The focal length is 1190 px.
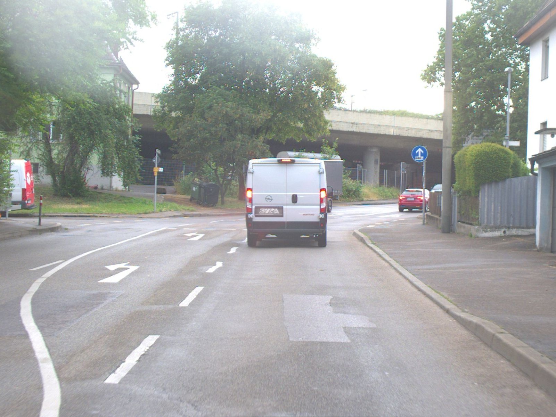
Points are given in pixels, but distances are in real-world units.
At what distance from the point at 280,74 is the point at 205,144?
749 centimetres

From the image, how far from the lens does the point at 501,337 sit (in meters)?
11.5

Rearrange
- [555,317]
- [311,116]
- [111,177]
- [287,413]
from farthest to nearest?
[311,116] → [111,177] → [555,317] → [287,413]

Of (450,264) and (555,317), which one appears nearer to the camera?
(555,317)

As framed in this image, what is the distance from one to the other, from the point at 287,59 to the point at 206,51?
5.16 m

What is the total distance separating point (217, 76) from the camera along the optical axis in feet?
245

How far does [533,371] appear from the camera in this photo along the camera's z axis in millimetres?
9717

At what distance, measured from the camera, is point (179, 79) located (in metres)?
76.0

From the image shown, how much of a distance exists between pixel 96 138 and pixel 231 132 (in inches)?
409

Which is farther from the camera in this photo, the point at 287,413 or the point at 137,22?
the point at 137,22

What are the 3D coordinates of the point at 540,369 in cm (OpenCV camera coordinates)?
(211, 128, 956)

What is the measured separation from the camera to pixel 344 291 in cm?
1773

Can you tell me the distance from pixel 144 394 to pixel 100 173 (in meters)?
63.7

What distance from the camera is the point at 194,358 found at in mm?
10731

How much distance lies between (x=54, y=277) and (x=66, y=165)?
151 ft

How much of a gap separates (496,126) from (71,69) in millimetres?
39436

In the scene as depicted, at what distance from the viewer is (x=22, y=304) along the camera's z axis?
1479cm

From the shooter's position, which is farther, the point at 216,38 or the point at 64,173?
the point at 216,38

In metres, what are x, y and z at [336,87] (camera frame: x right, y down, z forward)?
(3.82, -7.86, 77.59)

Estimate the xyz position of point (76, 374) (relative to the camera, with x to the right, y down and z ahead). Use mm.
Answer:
(-1608, 1315, 9553)

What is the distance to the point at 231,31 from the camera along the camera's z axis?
250 ft

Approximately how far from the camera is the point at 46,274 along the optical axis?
19942 mm

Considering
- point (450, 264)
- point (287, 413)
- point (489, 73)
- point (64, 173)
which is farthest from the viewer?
point (64, 173)
